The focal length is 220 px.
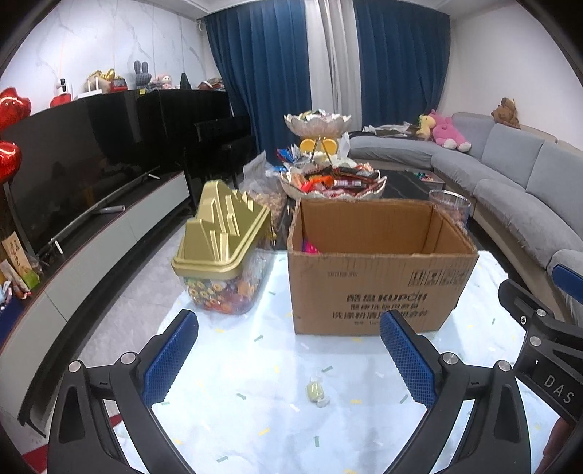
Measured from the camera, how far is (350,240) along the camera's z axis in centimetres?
36.9

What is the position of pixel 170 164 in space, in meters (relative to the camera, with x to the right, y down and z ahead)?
(-0.951, -0.664, 1.534)

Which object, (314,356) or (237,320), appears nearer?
(314,356)

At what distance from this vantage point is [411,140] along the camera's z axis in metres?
1.741

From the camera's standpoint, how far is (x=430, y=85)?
1.736 m

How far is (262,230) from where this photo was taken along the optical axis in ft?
1.328

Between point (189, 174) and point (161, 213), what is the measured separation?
440 mm

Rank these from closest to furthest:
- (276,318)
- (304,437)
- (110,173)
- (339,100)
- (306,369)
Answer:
(304,437)
(306,369)
(276,318)
(110,173)
(339,100)

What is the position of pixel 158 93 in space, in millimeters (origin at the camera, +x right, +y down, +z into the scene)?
(-970, -1144, 1156)

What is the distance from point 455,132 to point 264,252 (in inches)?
95.11

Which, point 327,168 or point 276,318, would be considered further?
point 327,168

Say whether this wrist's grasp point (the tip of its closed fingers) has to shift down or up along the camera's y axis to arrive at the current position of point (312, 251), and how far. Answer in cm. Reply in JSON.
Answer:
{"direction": "up", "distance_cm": 2.9}

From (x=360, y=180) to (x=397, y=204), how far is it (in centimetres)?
20.3

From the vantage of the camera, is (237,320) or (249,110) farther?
(249,110)

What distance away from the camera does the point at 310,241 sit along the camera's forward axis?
0.381 meters

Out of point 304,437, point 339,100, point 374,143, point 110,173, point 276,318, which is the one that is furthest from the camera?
point 339,100

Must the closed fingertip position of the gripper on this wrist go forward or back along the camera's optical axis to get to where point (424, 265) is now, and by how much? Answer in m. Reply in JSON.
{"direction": "forward", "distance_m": 0.078}

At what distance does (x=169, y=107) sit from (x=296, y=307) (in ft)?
6.090

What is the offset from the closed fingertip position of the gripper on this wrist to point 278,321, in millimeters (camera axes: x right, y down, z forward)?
(-16, 80, 207)

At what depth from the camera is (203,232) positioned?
0.297 metres

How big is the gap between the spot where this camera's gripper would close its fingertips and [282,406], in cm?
18.4

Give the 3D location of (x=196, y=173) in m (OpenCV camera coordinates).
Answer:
(-0.772, -0.616, 1.688)

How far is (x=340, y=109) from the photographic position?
6.990ft

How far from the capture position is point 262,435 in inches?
7.50

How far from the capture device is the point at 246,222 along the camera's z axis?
0.369m

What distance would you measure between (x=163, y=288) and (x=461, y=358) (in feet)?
3.974

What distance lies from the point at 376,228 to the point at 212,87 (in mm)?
2611
